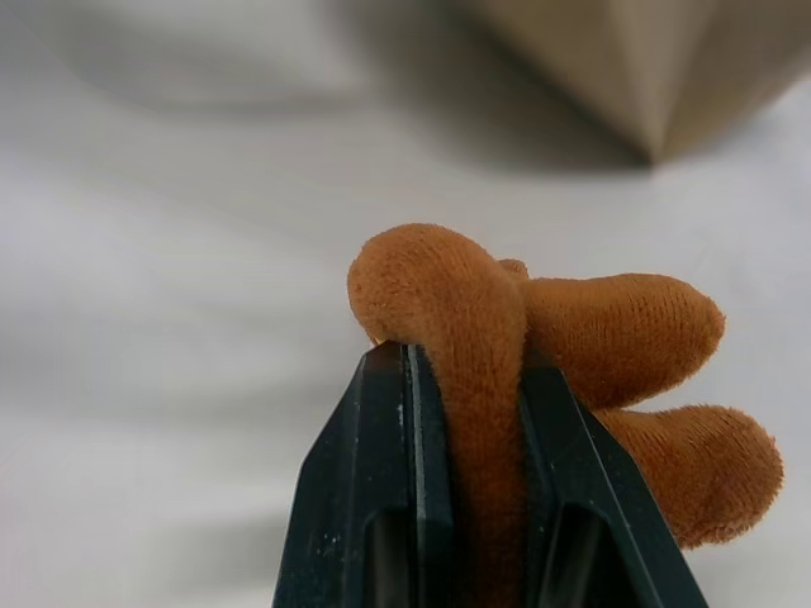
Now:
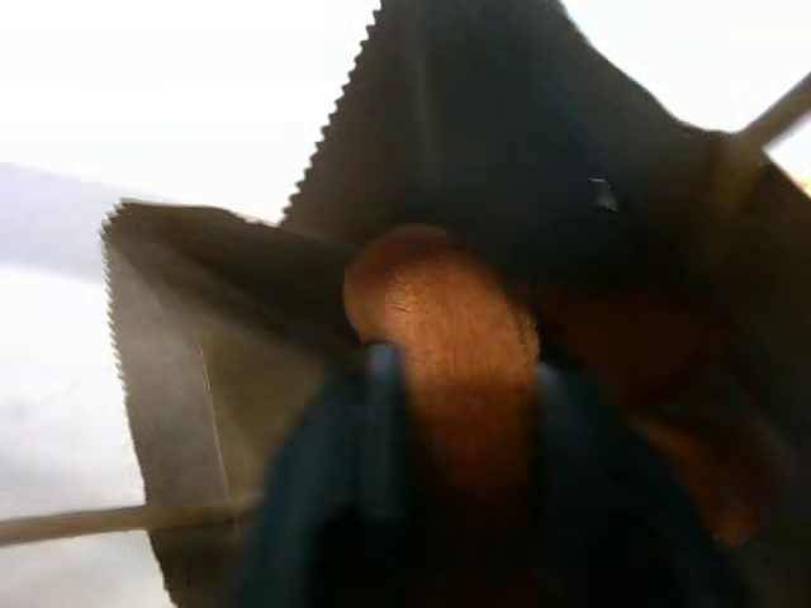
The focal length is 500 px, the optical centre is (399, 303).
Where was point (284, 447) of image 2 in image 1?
on the gripper
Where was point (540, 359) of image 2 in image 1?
on the gripper
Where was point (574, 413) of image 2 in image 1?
on the gripper
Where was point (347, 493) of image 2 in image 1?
on the gripper
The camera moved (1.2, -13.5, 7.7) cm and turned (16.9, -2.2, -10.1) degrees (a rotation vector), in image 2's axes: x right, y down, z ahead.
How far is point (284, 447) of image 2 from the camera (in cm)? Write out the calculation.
Match in image 1: it moves with the camera, so can't triangulate
Depth: about 7.6 cm
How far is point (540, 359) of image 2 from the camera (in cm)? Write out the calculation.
Match in image 1: it moves with the camera, so can't triangulate
Depth: about 8.0 cm
